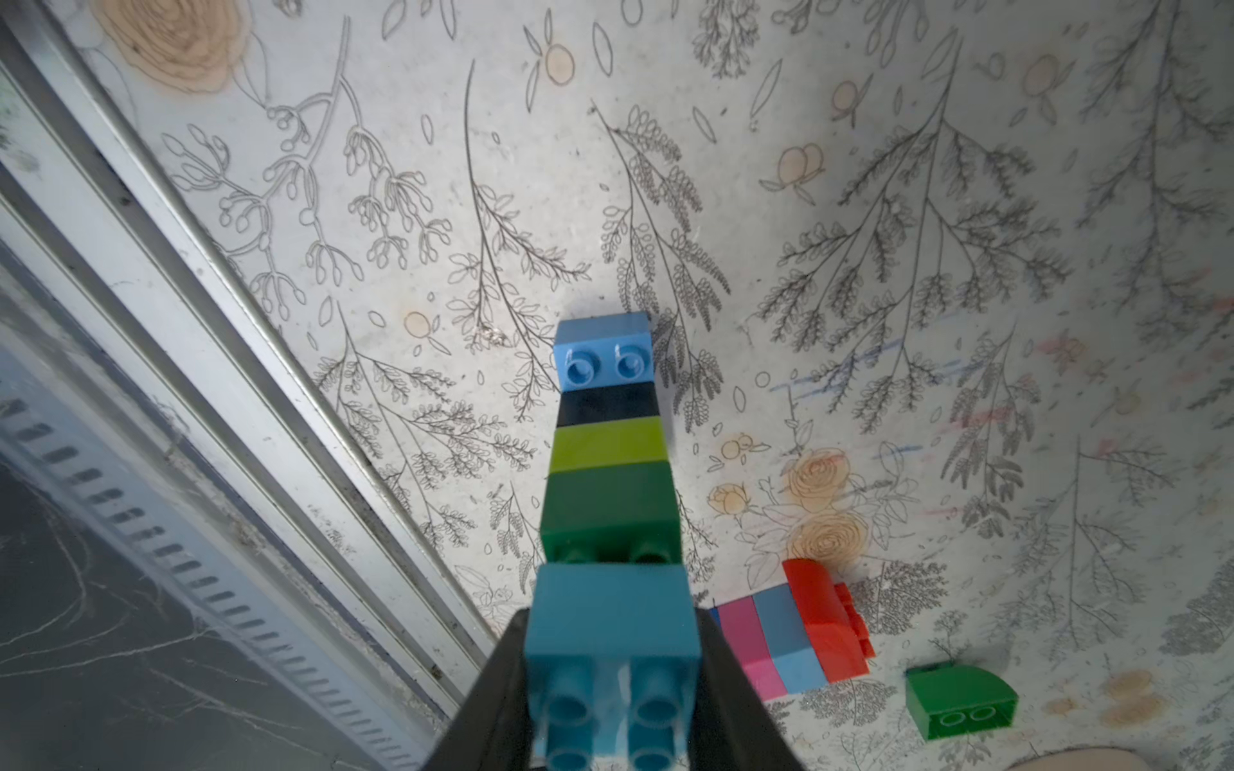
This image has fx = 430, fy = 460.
[request] how wide would u say the light blue brick at (601, 349) is
Use mm. Tell me briefly.
[reply] Roughly 31 mm.
[request] What depth does the camera see the blue base brick at (610, 649) at in mm? Tell me briefly.
[reply] Approximately 73 mm.
[request] Please compare the green brick at (610, 509) and the light blue brick at (601, 349) and say which is nearer to the camera. Tell me briefly.
[reply] The green brick is the nearer one.
